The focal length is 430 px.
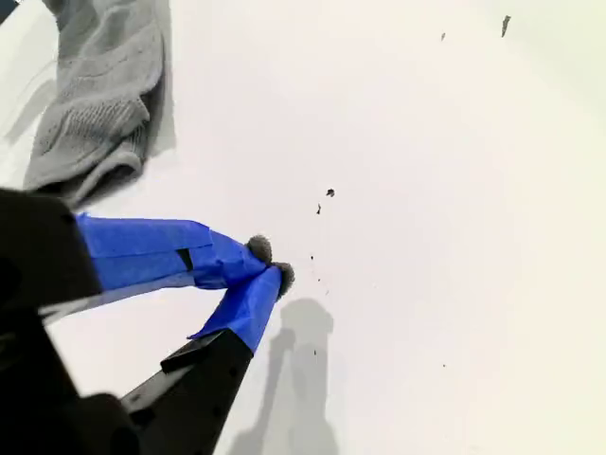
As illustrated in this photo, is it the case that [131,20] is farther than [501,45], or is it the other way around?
[131,20]

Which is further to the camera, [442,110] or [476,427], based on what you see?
[442,110]

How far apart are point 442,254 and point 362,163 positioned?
5.1cm

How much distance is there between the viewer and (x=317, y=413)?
0.141 m

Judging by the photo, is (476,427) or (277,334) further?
(277,334)

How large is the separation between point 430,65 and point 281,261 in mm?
97

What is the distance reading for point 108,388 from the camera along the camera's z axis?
204 mm

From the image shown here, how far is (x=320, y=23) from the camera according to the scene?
0.217 m

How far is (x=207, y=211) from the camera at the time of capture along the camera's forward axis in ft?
0.692

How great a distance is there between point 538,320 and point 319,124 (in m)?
0.117

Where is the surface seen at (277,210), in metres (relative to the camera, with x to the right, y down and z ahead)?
(-0.012, -0.007, 0.185)

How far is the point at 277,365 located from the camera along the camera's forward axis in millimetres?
156

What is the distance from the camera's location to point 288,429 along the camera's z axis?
0.475ft

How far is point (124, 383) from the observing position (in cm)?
19.9

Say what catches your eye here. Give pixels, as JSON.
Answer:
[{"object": "towel", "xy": [96, 95]}]

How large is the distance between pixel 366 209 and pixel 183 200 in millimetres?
110

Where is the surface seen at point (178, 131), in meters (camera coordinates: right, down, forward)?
(-0.076, -0.057, 0.254)

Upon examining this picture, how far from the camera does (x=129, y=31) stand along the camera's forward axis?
331mm
